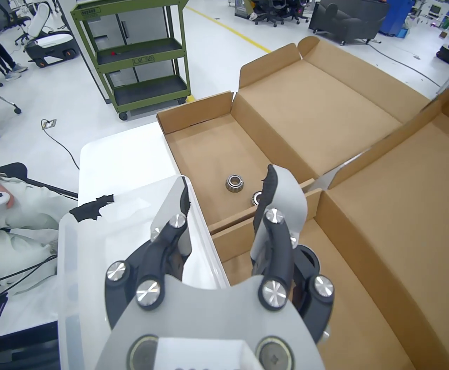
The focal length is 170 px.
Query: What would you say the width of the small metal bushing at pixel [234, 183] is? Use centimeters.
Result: 4 centimeters
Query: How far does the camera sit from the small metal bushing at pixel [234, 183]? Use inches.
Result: 14 inches
